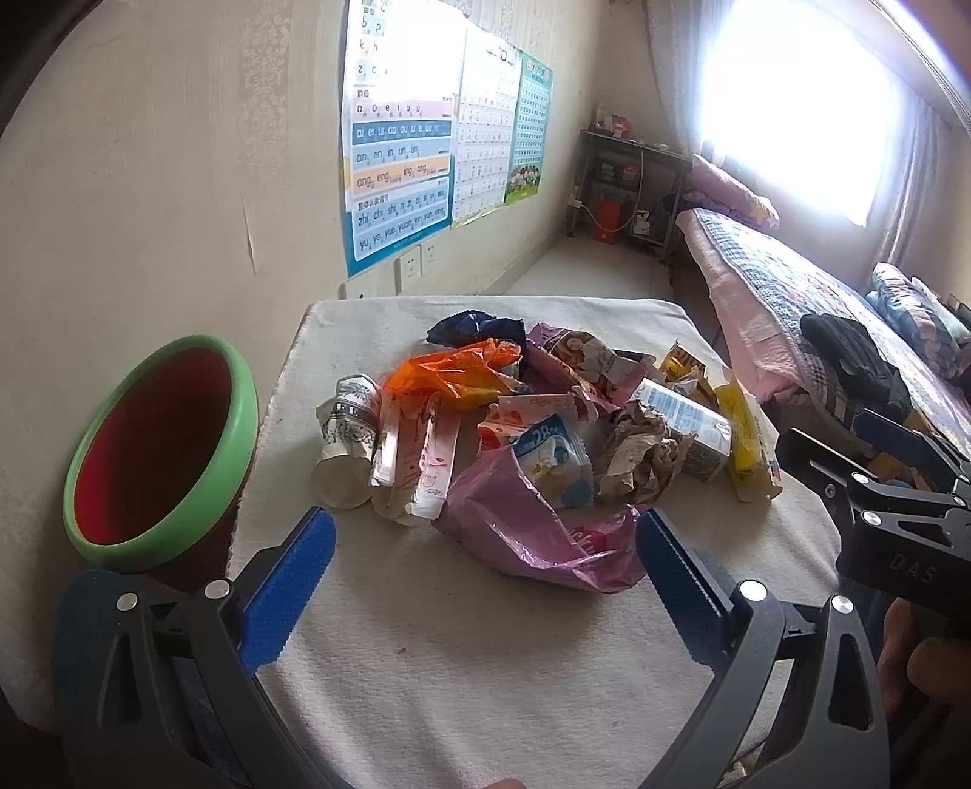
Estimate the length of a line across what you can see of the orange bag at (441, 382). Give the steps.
Physical size ≈ 9.2 cm
Edge pixels: (391, 395), (503, 368)
Apparent size = √((503 − 391)² + (395 − 368)²) = 115 px
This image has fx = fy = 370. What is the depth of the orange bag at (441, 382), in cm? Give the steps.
Distance = focal length × physical size / apparent size = 370 × 9.2 / 115 = 29.6 cm
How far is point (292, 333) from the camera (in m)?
0.55
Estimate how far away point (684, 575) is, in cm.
7.5
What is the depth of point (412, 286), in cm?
84.0
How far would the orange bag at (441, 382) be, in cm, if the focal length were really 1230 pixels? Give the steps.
Distance = focal length × physical size / apparent size = 1230 × 9.2 / 115 = 98.4 cm
